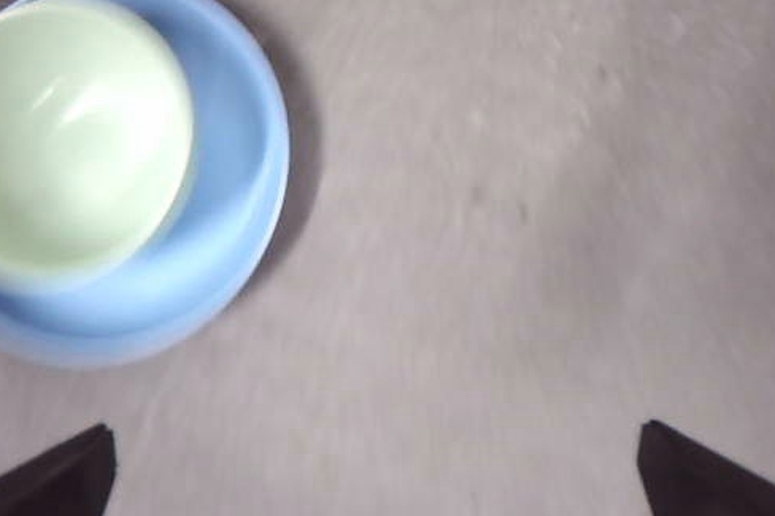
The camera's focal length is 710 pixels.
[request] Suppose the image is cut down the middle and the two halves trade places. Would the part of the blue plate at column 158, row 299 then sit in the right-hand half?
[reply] yes
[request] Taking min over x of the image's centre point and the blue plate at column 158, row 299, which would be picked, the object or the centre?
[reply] the object
